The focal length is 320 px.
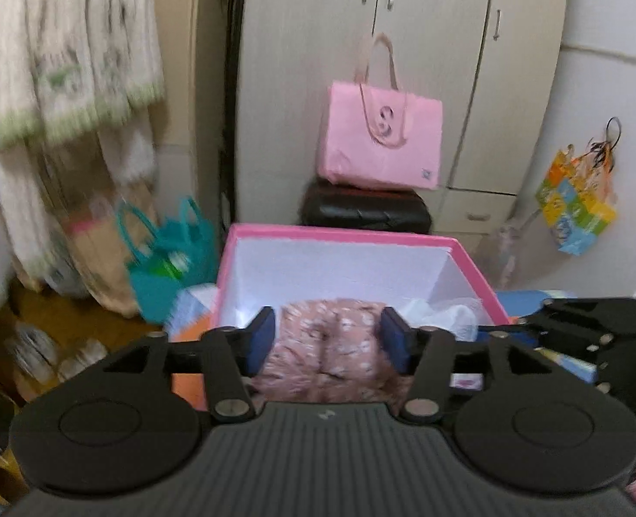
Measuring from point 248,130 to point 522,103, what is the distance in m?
0.915

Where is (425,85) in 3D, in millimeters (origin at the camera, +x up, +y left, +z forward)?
(502, -312, 811)

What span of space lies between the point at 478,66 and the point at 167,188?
3.681ft

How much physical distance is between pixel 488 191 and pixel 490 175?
6.6cm

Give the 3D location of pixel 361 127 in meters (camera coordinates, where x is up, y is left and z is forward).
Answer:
(0.336, -0.112, 0.780)

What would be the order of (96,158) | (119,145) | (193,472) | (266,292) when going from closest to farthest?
(193,472) → (266,292) → (119,145) → (96,158)

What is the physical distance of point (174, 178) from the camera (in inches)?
40.54

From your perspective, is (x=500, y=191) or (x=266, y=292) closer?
(x=266, y=292)

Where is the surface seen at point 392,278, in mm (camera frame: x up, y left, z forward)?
(-19, -71, 304)

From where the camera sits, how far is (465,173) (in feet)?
3.312

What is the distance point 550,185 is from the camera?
0.810 metres

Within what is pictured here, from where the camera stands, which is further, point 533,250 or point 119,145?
point 533,250

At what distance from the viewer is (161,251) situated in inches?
34.63

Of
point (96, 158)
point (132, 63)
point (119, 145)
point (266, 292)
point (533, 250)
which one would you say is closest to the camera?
point (266, 292)

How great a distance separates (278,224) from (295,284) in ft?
2.544

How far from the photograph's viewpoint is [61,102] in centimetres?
45.8

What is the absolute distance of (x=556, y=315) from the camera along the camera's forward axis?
0.162 metres

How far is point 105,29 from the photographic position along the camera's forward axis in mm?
507

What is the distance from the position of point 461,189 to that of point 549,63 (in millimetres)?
597

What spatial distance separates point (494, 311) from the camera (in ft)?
0.740

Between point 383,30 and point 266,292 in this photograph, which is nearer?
point 266,292

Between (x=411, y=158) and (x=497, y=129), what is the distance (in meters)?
0.412

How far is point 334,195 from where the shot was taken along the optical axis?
0.838 m
